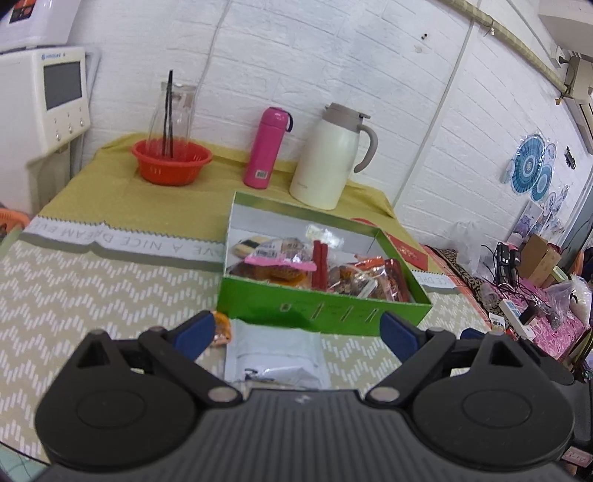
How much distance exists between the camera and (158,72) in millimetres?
487

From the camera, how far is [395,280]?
15.87 inches

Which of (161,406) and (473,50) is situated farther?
(473,50)

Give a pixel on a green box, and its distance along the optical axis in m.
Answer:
(322, 311), 0.306 m

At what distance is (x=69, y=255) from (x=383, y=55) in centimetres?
80.6

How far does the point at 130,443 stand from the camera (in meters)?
0.036

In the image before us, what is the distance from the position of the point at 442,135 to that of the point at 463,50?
0.313 metres

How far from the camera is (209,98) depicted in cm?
56.7

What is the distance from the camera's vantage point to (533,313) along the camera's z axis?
0.669m

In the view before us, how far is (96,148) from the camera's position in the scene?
534 mm

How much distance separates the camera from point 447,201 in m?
0.938

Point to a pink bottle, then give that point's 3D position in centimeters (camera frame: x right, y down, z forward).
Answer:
(268, 148), at (-8.6, -22.7, 60.7)

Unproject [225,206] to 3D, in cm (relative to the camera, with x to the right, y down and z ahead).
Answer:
(-15.4, -7.7, 51.3)

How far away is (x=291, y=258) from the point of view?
317mm

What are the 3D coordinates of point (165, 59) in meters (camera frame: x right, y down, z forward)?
(-0.329, -0.439, 0.473)

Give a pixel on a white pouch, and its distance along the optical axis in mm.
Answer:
(274, 356), 251 mm

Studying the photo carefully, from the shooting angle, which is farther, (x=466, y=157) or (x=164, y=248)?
(x=466, y=157)

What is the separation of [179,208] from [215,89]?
0.322m

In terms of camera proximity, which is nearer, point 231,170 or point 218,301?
point 218,301

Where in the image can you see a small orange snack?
[222, 329]

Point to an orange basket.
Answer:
(172,163)

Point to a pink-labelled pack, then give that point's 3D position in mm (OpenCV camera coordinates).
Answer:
(276,263), at (-33, 19, 309)

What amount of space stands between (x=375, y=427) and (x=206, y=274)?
1.088ft
